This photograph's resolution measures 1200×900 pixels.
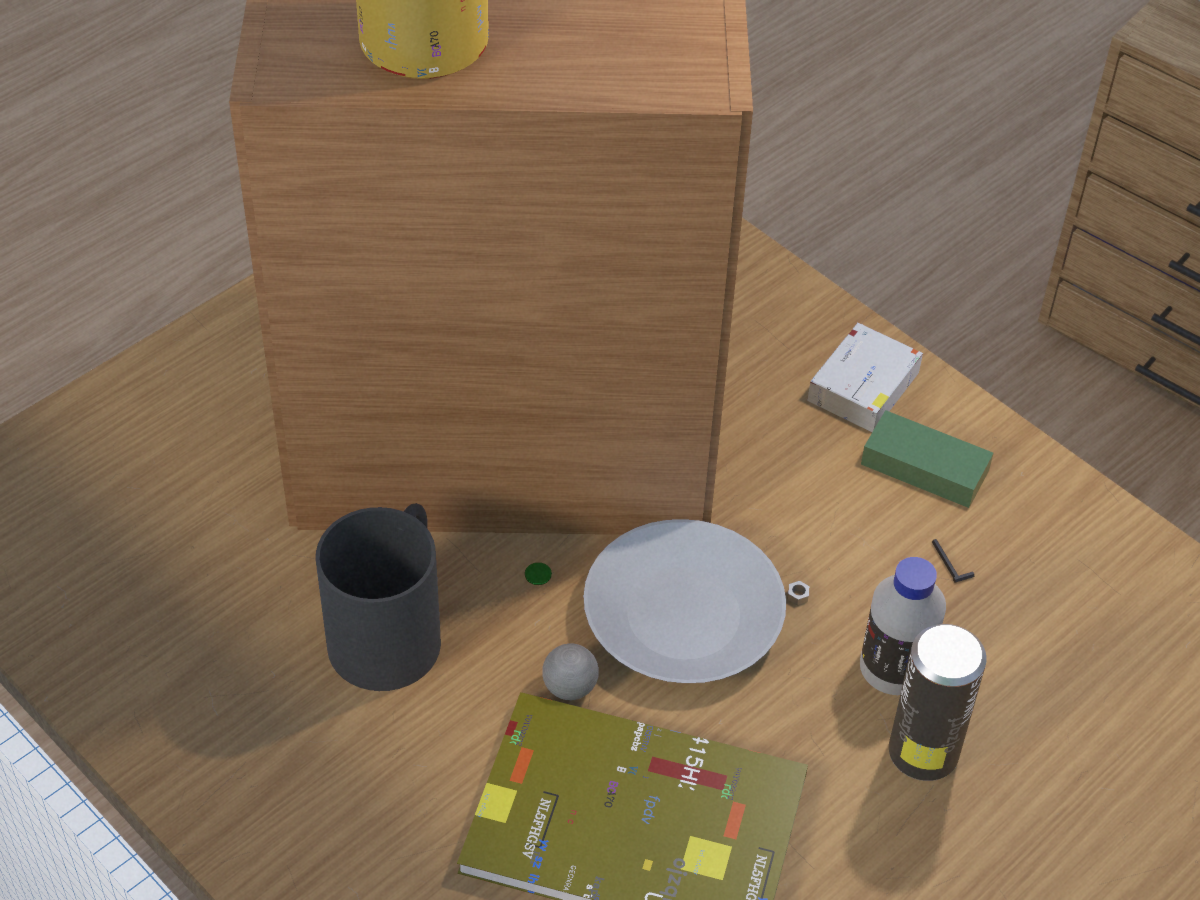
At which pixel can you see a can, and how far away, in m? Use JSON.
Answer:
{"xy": [936, 701], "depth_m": 1.495}

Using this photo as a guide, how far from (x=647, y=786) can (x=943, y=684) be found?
9.17 inches

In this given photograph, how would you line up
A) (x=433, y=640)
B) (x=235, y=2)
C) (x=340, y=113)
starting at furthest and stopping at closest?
(x=235, y=2) → (x=433, y=640) → (x=340, y=113)

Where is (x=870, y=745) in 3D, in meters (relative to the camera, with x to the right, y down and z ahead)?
(0.204, 0.223, 1.598)

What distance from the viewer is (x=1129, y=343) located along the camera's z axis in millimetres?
3073

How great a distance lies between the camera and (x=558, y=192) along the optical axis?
1435mm

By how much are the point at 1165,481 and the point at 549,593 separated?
61.17 inches

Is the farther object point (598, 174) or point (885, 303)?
point (885, 303)

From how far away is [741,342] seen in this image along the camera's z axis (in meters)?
1.864

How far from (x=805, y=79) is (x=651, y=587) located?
2013 mm

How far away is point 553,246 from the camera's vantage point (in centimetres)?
147.4

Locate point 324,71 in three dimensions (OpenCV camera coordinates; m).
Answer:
(-0.182, -0.250, 1.402)

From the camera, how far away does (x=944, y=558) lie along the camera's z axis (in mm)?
1709

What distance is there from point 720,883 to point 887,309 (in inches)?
71.03

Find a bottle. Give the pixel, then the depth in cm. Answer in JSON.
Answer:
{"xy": [899, 622], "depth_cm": 156.4}

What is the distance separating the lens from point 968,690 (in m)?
1.488

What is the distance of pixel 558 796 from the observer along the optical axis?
60.81 inches

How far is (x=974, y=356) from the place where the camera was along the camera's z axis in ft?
10.289

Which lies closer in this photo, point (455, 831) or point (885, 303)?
point (455, 831)
